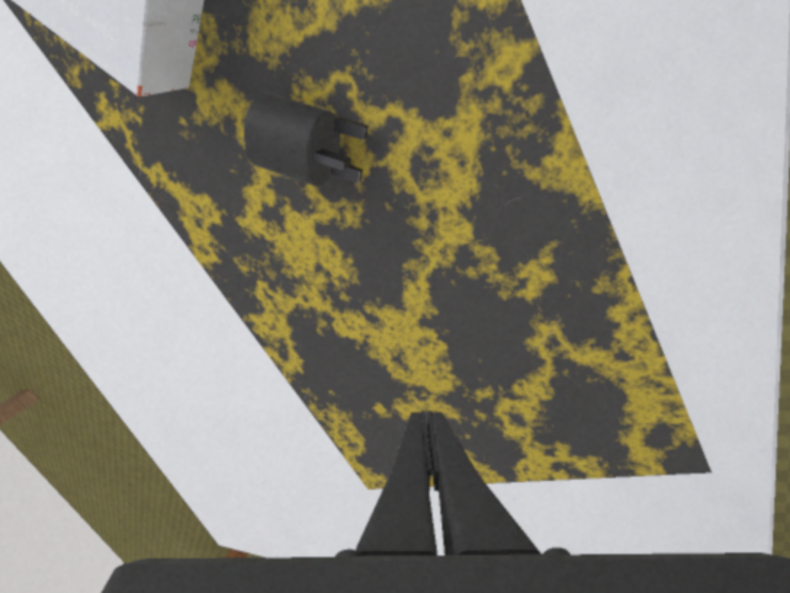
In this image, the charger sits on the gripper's left.
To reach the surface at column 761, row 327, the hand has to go right.
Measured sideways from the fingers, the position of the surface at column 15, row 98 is 27.4 cm to the left.
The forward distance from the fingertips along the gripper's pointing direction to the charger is 12.1 cm.
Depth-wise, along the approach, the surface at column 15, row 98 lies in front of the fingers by 25.3 cm.
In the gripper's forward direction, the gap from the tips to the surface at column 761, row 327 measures 7.5 cm.
